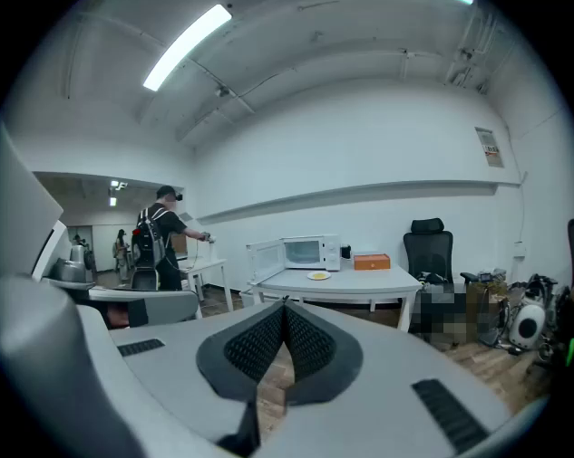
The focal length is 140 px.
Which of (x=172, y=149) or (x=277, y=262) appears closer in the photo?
(x=277, y=262)

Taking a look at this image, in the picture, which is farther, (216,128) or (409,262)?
(216,128)

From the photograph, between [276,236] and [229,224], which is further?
[229,224]

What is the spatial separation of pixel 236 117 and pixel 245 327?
2972mm

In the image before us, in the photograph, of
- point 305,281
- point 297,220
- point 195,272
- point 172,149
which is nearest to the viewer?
point 305,281

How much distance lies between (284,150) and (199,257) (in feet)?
6.955

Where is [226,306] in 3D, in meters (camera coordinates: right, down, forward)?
(-0.966, 1.229, 1.893)

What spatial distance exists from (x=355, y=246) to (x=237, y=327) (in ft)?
5.525

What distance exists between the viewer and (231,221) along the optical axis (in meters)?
2.292

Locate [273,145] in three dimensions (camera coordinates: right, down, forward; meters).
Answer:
(-0.191, -1.194, 1.777)

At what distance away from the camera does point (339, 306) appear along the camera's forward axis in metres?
1.602

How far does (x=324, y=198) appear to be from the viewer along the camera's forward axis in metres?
1.668

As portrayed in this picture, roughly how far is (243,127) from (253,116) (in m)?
0.252

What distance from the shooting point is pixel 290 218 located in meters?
1.852

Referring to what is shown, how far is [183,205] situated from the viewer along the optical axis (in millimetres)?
2434

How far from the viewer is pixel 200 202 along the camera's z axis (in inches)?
96.84

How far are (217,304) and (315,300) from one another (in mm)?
1579

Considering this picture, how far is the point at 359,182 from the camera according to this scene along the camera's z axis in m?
1.358

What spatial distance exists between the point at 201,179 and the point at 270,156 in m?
1.638

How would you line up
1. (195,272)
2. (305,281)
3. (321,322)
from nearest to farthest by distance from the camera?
1. (321,322)
2. (305,281)
3. (195,272)

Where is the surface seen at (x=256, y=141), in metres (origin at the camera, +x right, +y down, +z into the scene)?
(-0.474, -1.357, 1.897)

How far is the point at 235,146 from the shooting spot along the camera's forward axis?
6.786 ft

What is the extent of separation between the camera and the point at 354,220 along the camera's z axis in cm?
152.4
